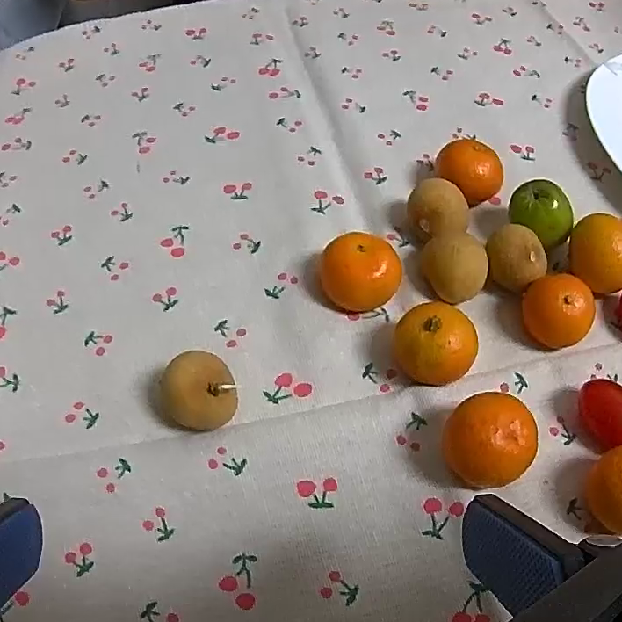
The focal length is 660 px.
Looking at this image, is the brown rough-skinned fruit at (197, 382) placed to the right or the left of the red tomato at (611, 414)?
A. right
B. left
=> B
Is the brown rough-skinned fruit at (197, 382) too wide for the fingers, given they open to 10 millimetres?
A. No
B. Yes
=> B
